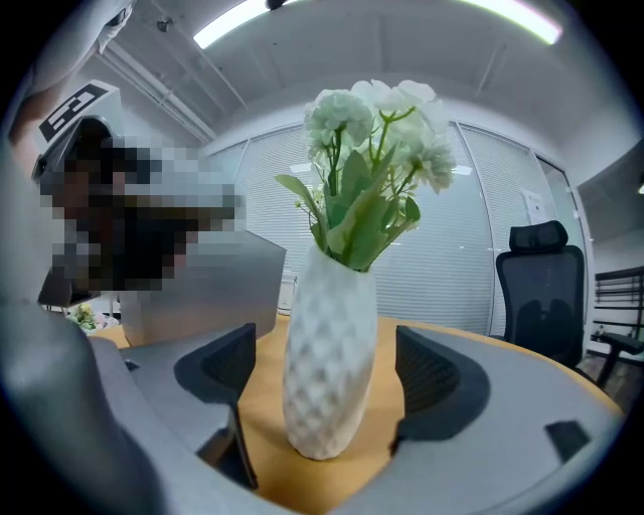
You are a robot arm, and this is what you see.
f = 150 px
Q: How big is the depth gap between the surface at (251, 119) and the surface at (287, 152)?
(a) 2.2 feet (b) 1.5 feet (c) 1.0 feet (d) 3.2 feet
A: (c)
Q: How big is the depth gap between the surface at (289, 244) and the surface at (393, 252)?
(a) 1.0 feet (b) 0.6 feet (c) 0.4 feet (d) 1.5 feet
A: (b)
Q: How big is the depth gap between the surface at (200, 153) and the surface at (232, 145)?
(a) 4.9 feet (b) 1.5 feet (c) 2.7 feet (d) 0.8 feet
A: (d)
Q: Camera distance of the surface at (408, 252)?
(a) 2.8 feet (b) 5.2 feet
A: (a)
